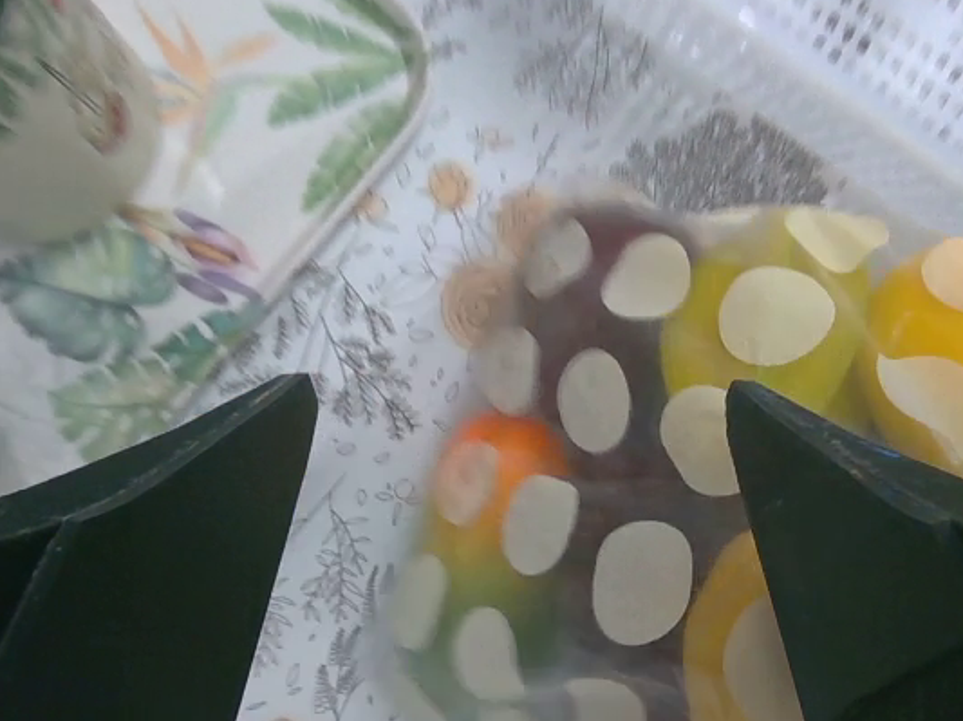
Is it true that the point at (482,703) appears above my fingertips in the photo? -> No.
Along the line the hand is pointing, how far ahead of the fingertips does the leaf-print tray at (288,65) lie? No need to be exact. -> Approx. 19 cm.
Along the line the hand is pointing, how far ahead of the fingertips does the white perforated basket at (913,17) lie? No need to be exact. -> Approx. 26 cm.
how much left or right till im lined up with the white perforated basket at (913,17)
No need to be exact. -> My estimate is 19 cm right.
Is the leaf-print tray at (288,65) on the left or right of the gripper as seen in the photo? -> Easy: left.
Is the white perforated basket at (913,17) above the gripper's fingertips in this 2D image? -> Yes.
